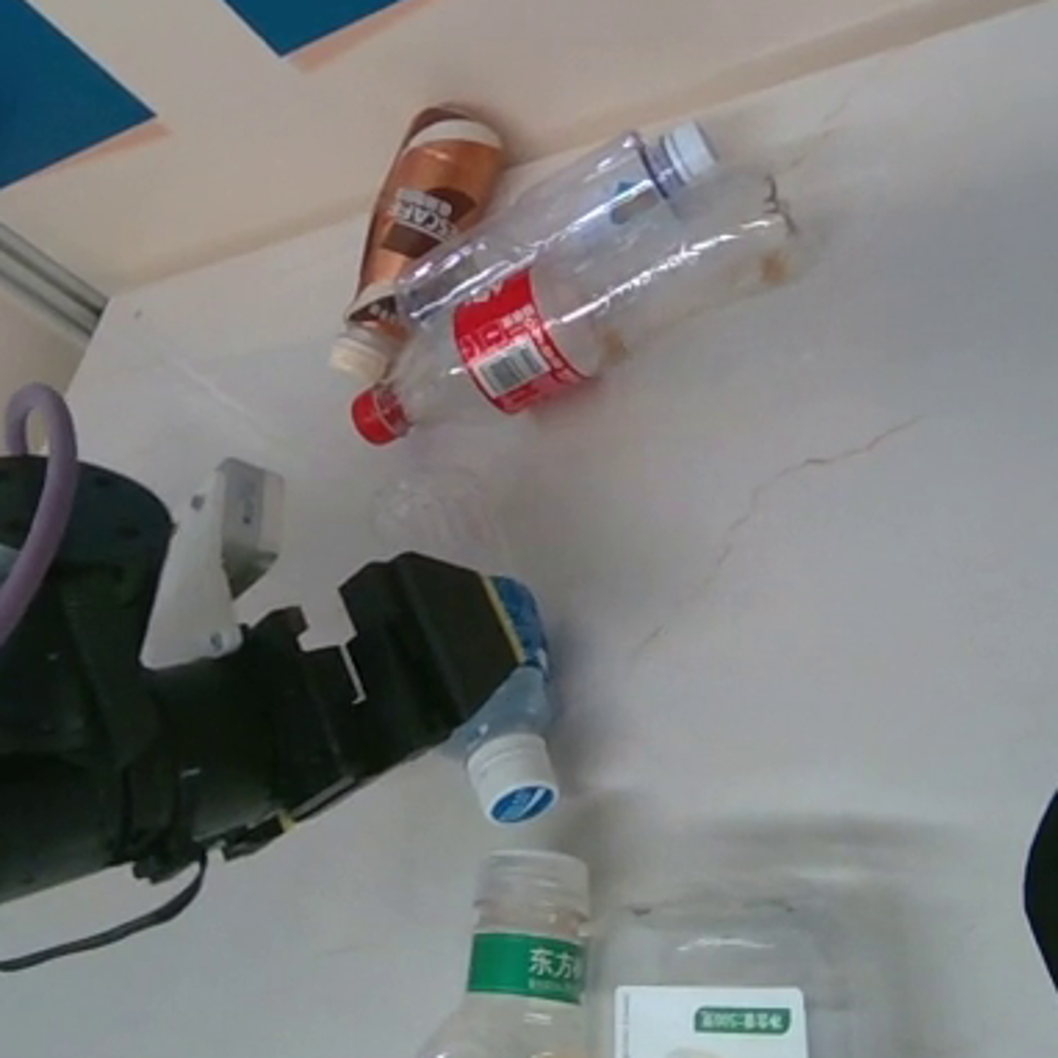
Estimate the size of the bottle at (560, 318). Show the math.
Actual size ~ 23.7 cm
Edges: (355, 423), (782, 206)
Size in pixels = sqrt((782 - 355)**2 + (423 - 206)**2) = 479 px
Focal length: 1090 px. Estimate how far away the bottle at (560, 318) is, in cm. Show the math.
Distance = focal length * actual size / size in pixels = 1090 * 23.7 / 479 = 53.9 cm
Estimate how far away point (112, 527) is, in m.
0.282
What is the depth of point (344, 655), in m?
0.359
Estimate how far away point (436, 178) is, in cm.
62.4
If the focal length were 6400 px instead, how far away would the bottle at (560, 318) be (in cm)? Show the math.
Distance = focal length * actual size / size in pixels = 6400 * 23.7 / 479 = 316.7 cm
